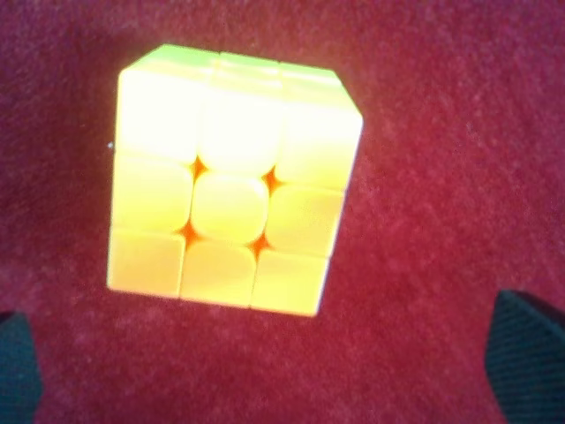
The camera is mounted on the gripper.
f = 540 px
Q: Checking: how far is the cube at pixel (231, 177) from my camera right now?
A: Approximately 134 millimetres
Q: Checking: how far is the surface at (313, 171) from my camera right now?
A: Approximately 134 millimetres
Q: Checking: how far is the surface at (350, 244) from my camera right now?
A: Approximately 204 millimetres
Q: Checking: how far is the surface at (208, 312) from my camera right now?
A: Approximately 215 millimetres
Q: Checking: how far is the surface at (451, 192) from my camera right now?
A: Approximately 197 millimetres
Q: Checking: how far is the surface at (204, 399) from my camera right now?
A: Approximately 233 millimetres
